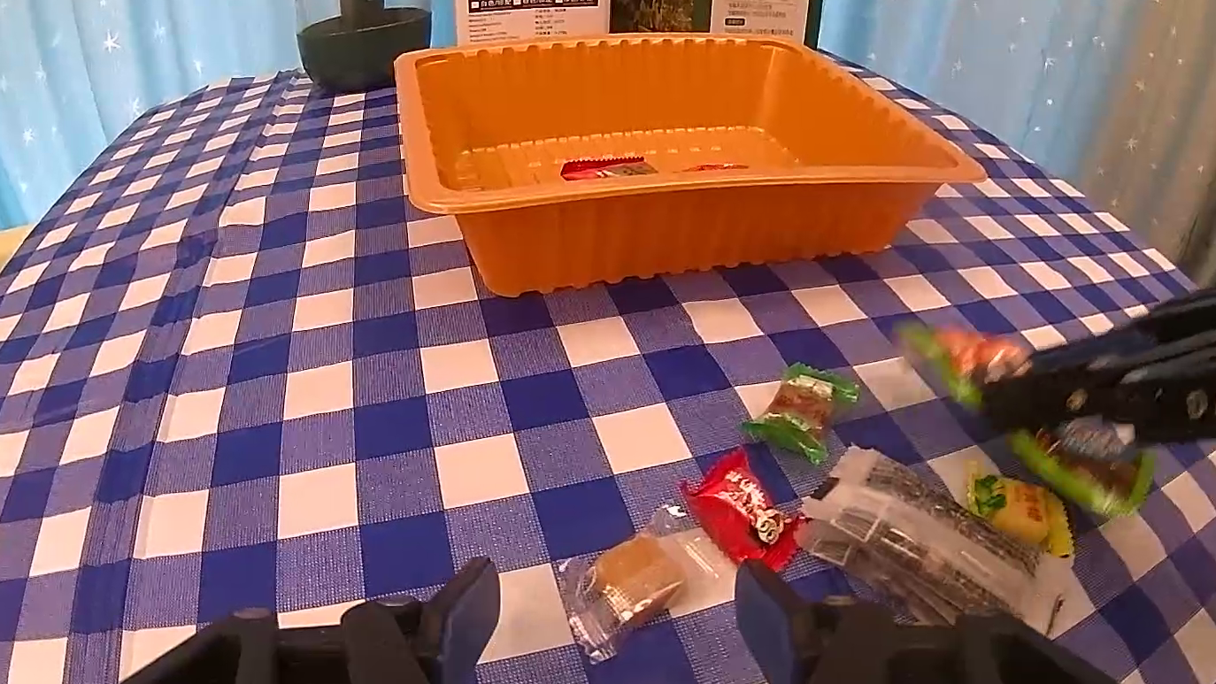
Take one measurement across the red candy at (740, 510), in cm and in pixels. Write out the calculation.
Physical size ≈ 3.7 cm
Endpoints: (708, 472), (786, 564)
Size in the image = √((786 − 708)² + (564 − 472)²) = 121 px
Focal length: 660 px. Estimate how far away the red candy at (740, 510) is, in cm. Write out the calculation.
Depth = focal length × physical size / size in the image = 660 × 3.7 / 121 = 20.2 cm
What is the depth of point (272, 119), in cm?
46.2
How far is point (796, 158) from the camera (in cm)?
40.8
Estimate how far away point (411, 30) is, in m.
0.50
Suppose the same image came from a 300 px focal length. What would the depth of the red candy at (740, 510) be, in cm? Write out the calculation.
Depth = focal length × physical size / size in the image = 300 × 3.7 / 121 = 9.2 cm
